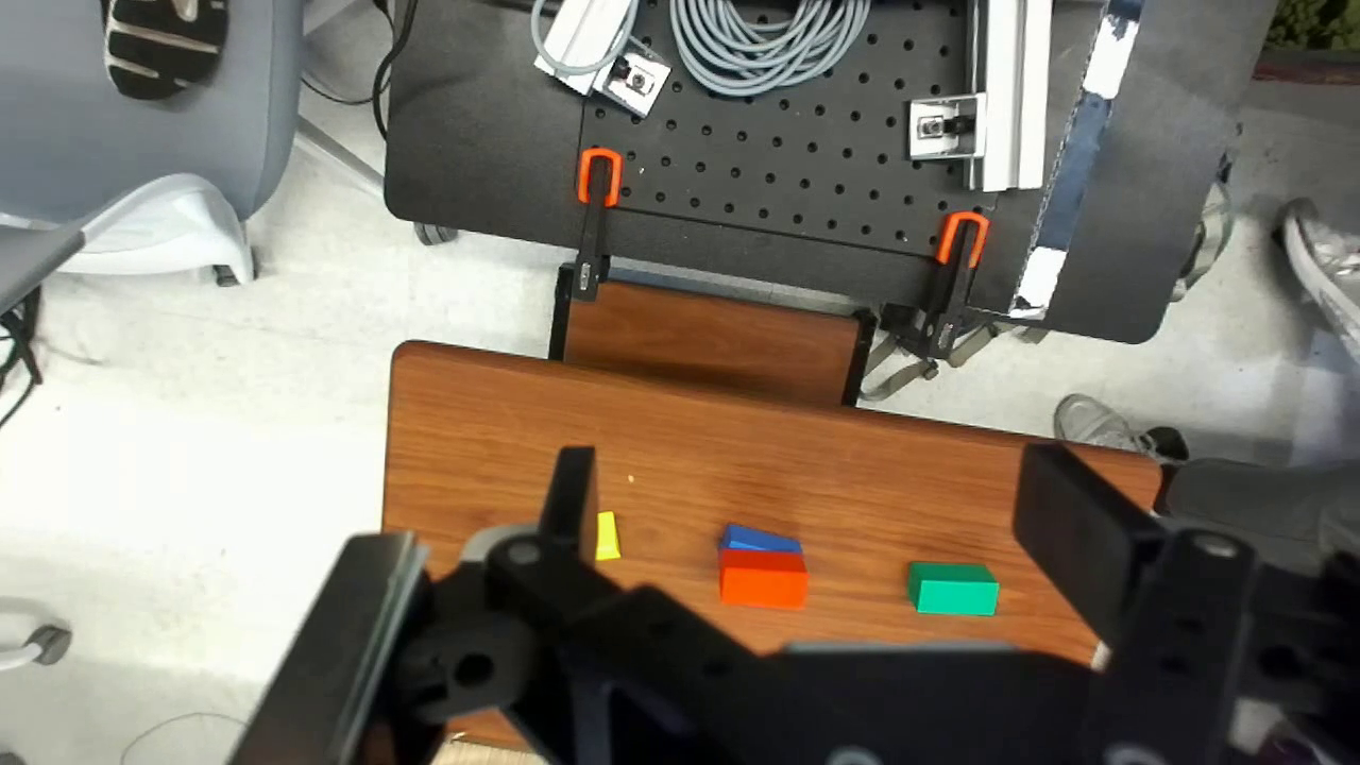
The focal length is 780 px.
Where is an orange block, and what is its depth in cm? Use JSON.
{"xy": [762, 577], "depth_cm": 58.5}
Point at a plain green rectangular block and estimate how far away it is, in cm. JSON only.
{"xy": [951, 588], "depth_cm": 60.2}
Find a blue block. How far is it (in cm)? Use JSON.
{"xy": [744, 538], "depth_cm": 61.5}
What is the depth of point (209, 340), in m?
1.38
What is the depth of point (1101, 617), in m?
0.13
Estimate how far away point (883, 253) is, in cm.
57.6
